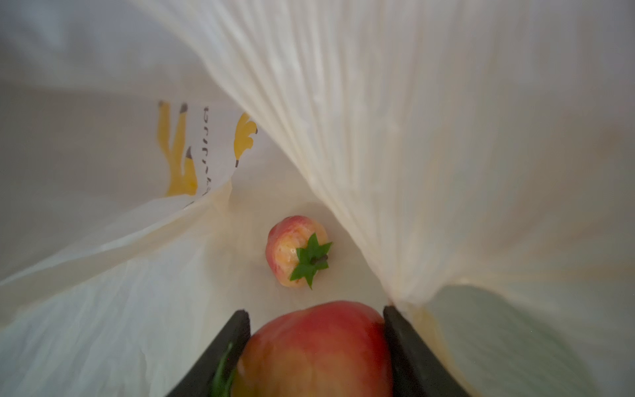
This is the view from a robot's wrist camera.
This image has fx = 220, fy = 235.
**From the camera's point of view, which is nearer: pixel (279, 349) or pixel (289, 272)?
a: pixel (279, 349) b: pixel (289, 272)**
a

